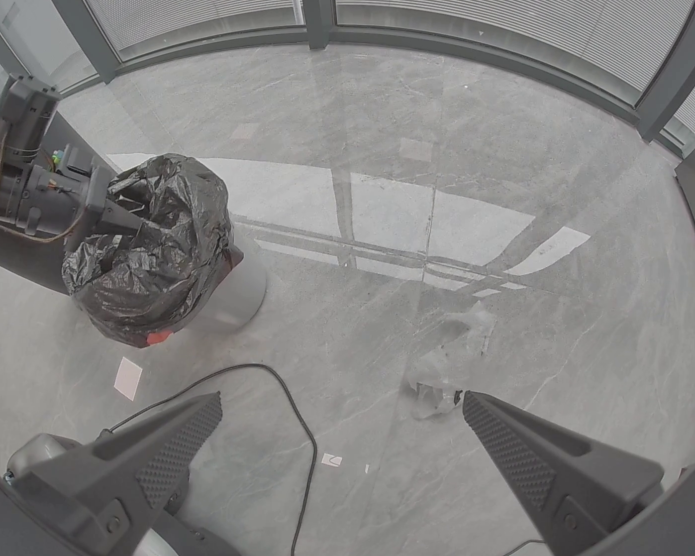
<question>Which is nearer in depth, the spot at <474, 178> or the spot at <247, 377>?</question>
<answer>the spot at <247, 377></answer>
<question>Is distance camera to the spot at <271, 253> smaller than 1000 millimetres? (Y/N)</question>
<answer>Y</answer>
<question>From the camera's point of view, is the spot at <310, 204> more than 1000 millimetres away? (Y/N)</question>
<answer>N</answer>
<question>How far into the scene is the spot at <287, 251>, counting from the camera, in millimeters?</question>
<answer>508 millimetres</answer>
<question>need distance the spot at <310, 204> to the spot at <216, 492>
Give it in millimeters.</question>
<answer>604 millimetres</answer>
